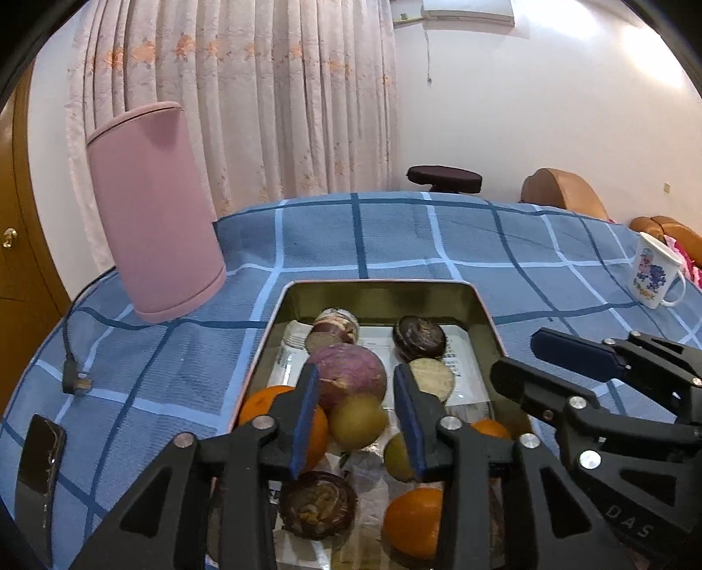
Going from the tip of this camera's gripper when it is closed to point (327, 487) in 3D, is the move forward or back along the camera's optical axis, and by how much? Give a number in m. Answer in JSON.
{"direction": "back", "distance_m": 0.024}

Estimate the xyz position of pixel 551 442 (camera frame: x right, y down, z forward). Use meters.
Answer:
(0.133, 0.094, 0.127)

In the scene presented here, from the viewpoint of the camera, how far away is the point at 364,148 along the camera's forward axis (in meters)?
1.834

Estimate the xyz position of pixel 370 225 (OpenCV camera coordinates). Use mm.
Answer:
(23, -102, 345)

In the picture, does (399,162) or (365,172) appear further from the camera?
(399,162)

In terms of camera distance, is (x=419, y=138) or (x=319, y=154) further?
(x=419, y=138)

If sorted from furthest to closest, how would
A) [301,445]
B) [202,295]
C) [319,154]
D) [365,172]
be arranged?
[365,172] → [319,154] → [202,295] → [301,445]

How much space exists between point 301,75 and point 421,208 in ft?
3.884

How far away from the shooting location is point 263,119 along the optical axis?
96.4 cm

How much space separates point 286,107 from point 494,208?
118.1cm

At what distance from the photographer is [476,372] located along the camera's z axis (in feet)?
0.602

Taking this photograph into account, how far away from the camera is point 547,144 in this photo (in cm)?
162.5

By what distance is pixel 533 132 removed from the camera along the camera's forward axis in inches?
64.49

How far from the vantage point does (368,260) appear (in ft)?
1.080

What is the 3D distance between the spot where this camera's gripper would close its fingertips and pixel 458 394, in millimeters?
88

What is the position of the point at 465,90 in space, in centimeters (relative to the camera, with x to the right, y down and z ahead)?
(99.6, -189.0, 170.4)

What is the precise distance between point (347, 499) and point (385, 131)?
2.384 m

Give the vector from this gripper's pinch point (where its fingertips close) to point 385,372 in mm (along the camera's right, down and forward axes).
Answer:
(18, 5, 19)

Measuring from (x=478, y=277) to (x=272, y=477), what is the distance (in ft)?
0.958

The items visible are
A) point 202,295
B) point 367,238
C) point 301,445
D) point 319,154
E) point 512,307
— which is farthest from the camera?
point 319,154

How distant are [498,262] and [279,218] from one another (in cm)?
29.8

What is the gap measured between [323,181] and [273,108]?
543mm

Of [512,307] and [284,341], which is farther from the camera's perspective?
[512,307]

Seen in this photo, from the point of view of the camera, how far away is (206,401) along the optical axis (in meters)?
0.167

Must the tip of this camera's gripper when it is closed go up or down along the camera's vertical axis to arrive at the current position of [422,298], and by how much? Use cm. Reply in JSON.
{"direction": "up", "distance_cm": 3.8}

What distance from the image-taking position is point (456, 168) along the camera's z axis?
6.772ft

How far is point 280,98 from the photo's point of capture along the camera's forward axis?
0.995 m
